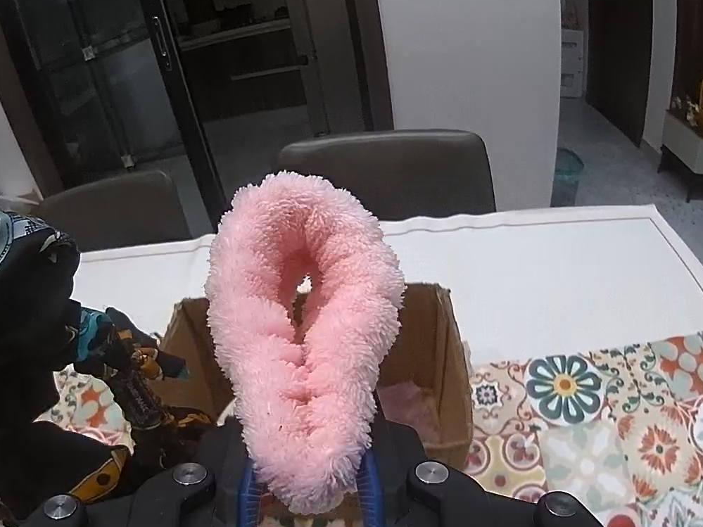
Between the box at (428, 356) and the fluffy pink cloth at (302, 384), the one that lies farther from the camera is the box.
The distance between the lens and the patterned tile runner at (662, 435) is 13 inches.
The real-world distance between the box at (428, 356) and the patterned tile runner at (662, 435) is approximately 11 inches.
